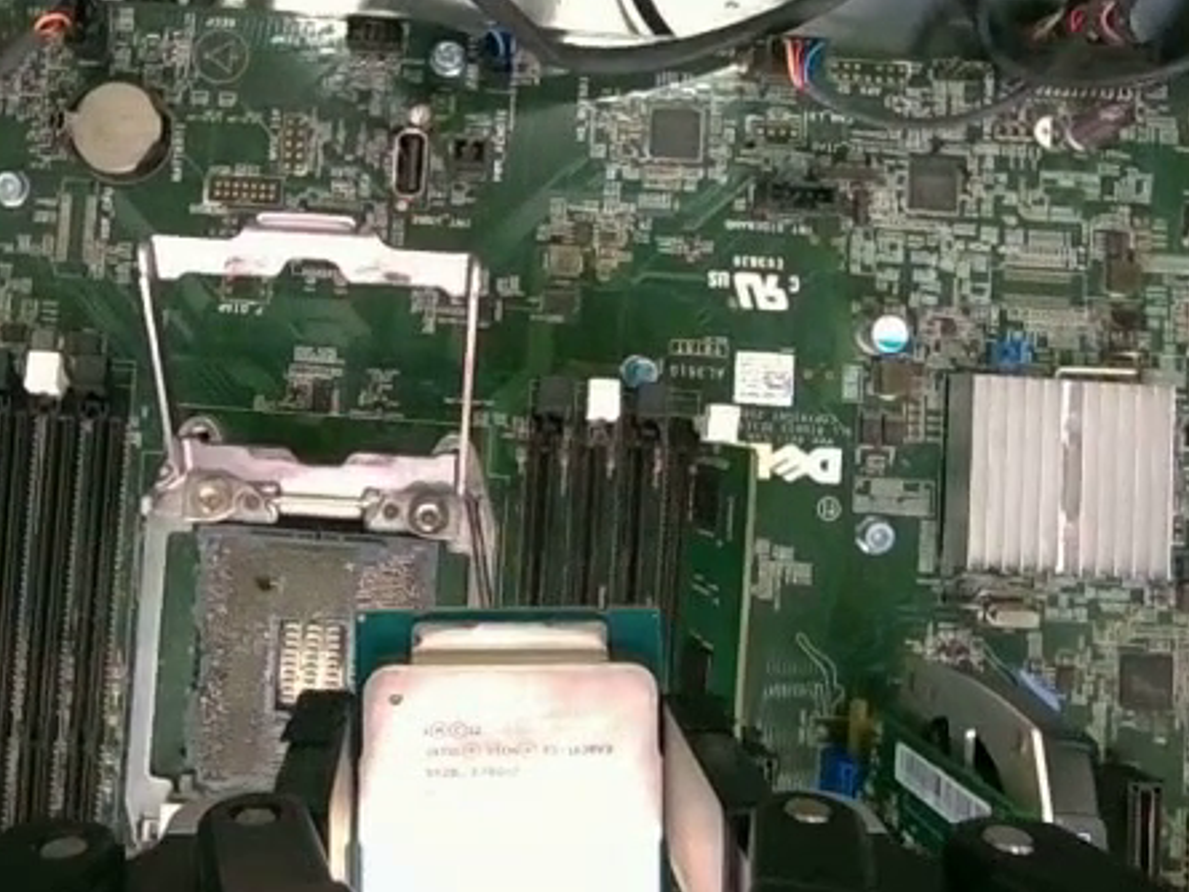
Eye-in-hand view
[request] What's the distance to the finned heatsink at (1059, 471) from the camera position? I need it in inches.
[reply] 8.6
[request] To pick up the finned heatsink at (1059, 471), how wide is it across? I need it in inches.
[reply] 1.8
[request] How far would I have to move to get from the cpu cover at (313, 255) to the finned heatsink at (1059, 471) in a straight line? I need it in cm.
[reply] 16.3
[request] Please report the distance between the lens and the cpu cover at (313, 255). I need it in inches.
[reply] 9.1
